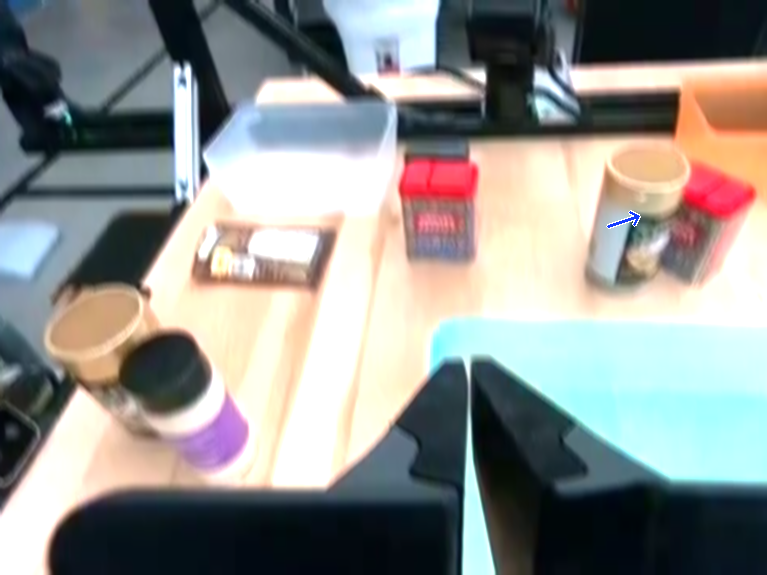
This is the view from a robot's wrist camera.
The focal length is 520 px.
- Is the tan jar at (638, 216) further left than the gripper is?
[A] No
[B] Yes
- [A]
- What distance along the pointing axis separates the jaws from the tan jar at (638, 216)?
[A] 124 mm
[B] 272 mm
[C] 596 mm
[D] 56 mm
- [B]
